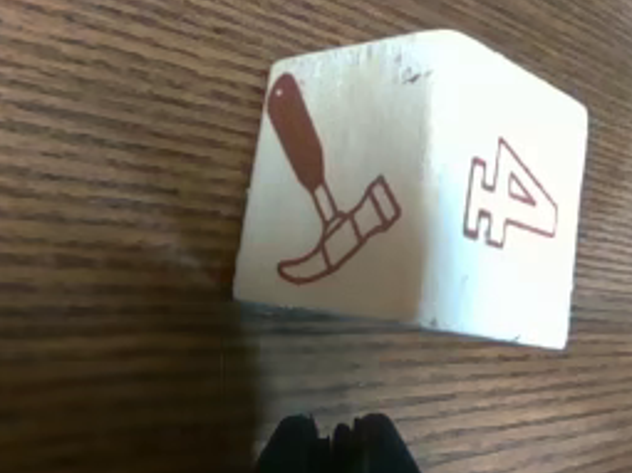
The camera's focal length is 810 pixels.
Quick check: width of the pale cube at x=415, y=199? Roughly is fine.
I'd estimate 4 cm.

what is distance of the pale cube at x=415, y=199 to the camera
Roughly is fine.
The pale cube at x=415, y=199 sits about 8 cm away.

